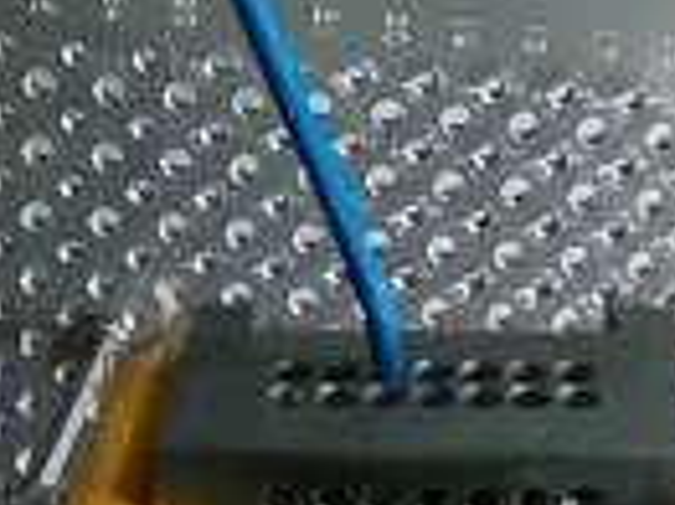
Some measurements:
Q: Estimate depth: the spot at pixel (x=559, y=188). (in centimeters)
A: Estimated at 45.1 cm.
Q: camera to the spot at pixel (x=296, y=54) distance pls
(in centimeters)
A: I'd say 44.1 cm.
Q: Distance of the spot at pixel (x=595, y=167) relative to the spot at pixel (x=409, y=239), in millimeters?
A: They're about 59 mm apart.
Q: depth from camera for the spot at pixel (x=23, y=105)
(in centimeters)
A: It's about 44.9 cm away.
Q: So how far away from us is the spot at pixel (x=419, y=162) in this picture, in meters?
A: The spot at pixel (x=419, y=162) sits about 0.450 m away.
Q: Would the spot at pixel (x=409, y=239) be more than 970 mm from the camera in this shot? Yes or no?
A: no
